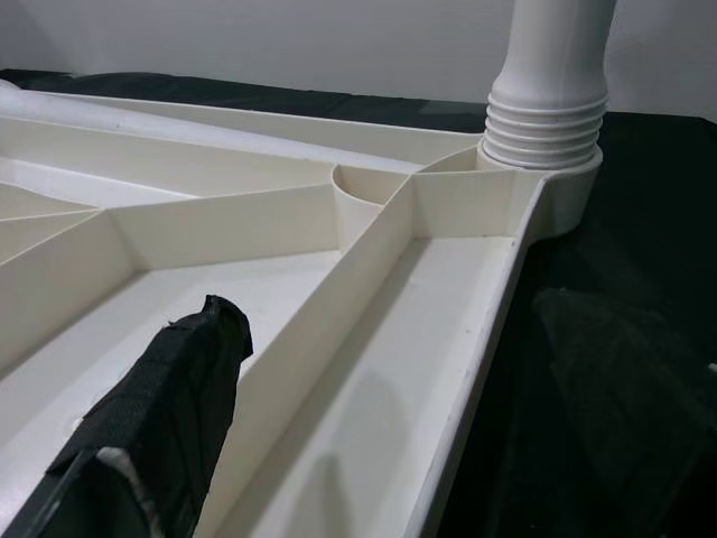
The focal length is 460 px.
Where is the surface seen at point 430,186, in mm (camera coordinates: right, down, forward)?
(33, -40, 229)

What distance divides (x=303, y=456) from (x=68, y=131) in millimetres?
309

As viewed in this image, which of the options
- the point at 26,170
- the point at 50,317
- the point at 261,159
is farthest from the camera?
the point at 26,170

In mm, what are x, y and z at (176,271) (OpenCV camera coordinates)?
(-96, 2, 236)

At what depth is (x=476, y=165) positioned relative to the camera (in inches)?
9.65

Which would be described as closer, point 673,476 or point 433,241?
point 673,476

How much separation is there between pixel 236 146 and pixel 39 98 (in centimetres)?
22.0

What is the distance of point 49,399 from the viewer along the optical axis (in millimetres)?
175

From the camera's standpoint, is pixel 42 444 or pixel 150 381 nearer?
pixel 150 381

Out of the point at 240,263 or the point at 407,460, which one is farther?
the point at 240,263

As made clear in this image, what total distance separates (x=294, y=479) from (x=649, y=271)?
0.599 ft

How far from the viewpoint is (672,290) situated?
8.01 inches

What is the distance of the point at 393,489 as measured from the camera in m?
0.134

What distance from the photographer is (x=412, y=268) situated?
22.3 centimetres

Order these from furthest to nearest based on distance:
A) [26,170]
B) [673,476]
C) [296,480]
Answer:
[26,170], [296,480], [673,476]

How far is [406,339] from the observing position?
7.29 inches

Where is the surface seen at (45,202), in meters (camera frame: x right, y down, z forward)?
(-0.188, -0.039, 0.270)

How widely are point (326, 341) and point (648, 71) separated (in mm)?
389

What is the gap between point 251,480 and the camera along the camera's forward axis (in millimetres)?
140

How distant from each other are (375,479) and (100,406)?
0.094 metres

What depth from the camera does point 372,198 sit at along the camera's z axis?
24.2 cm

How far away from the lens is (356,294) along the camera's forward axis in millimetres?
192

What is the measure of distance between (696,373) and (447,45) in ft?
1.540
